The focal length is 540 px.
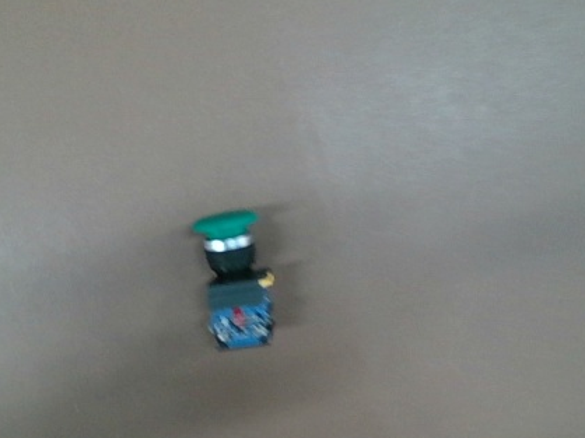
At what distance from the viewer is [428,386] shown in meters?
0.33

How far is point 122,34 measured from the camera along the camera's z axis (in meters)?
0.33

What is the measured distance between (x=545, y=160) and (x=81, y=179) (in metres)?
0.28

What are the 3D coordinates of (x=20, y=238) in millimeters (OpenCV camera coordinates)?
(-176, 13, 341)

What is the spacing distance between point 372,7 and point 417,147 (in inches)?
3.27

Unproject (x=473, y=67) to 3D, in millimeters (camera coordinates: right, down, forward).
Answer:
(103, -85, 318)

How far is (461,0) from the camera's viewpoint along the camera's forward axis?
1.033ft

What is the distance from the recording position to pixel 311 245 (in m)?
0.33

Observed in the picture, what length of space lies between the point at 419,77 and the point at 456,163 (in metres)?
0.05

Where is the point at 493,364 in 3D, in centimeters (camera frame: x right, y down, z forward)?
(12.3, 9.0, 33.1)

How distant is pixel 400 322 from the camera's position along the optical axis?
0.33 m

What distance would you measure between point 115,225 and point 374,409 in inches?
7.90

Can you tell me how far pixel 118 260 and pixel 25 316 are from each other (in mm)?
76

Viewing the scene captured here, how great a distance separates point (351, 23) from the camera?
0.32 m

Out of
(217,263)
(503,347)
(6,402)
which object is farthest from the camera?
(6,402)

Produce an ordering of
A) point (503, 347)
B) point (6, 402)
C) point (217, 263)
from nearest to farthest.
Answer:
point (217, 263) < point (503, 347) < point (6, 402)

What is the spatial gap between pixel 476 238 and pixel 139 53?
0.23 meters

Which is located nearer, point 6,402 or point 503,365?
point 503,365

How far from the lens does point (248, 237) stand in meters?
0.31

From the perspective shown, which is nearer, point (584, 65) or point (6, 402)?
point (584, 65)

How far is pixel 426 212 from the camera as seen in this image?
0.33 m

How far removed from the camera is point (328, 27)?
0.32 metres
